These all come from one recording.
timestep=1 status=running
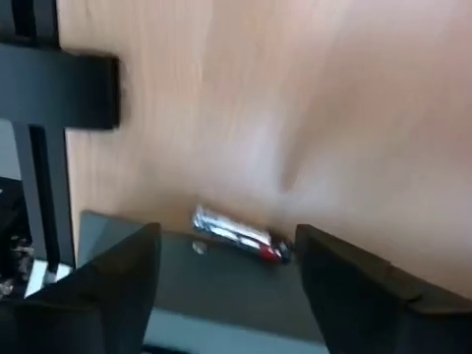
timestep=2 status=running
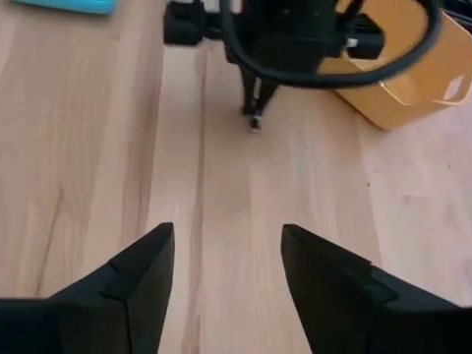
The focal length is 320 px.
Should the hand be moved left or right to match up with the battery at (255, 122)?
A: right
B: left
A
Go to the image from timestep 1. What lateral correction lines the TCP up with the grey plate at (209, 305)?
left 0.7 cm
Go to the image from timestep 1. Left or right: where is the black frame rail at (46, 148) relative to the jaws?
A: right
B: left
B
